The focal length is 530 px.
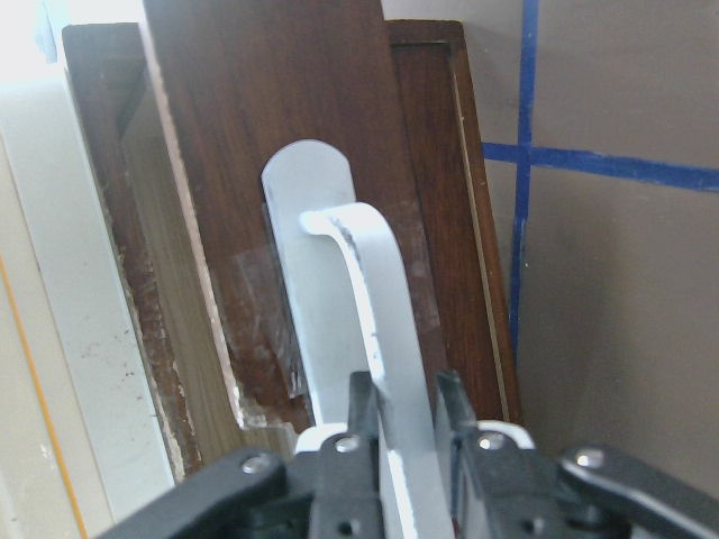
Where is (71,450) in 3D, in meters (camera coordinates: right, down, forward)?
(-0.123, 0.076, 0.217)

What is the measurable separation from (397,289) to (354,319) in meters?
0.028

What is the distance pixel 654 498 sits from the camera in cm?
9.1

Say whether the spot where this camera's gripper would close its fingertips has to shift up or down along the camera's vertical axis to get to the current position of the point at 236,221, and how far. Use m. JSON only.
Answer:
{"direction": "up", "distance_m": 0.052}

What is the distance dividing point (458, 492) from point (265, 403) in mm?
64

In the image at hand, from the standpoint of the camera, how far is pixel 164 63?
0.139 m

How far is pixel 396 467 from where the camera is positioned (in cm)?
13.9

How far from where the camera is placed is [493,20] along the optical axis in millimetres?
280

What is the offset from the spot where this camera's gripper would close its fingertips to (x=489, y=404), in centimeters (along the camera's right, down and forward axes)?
(6.3, 4.6, 16.4)

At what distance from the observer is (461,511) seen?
0.120 metres

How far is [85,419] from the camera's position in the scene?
21.9 centimetres

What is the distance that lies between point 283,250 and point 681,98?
173mm

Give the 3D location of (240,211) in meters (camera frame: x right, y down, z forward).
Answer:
(-0.036, -0.016, 0.149)

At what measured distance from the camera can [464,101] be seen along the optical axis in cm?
30.1

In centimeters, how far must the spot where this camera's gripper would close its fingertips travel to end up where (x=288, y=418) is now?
3.7

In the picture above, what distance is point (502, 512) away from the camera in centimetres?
8.2

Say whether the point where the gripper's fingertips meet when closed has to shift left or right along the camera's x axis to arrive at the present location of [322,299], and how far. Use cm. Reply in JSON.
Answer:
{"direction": "left", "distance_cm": 2.5}

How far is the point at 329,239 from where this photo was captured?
6.06 inches

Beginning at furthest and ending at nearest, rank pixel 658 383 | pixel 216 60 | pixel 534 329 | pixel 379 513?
pixel 534 329, pixel 658 383, pixel 216 60, pixel 379 513

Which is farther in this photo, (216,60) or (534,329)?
(534,329)

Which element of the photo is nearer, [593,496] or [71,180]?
[593,496]

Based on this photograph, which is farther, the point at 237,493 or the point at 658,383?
the point at 658,383

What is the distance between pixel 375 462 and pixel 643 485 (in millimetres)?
50

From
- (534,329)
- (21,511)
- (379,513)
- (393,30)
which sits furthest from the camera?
(534,329)

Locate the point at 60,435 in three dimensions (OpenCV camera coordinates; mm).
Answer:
(-126, 69, 215)

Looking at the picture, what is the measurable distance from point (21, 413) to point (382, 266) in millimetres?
171

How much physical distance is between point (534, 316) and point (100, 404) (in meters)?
0.231
